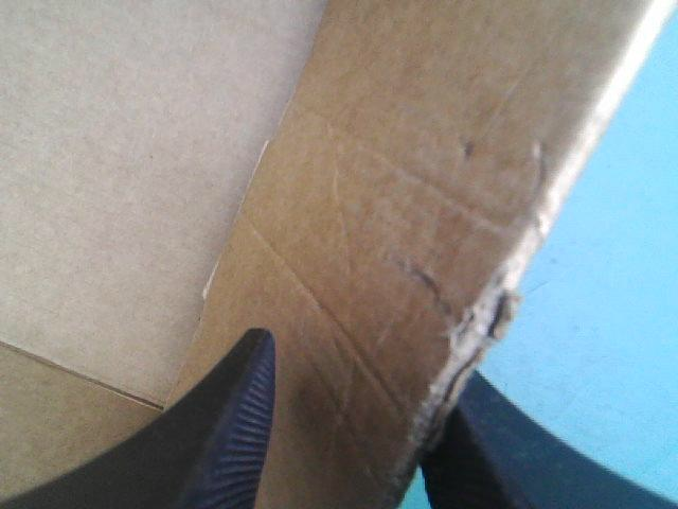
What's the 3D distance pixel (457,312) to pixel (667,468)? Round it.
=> 0.19 meters
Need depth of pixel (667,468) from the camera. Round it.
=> 0.21 meters
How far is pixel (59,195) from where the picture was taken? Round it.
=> 0.20 meters
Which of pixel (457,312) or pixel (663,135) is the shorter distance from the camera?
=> pixel (457,312)
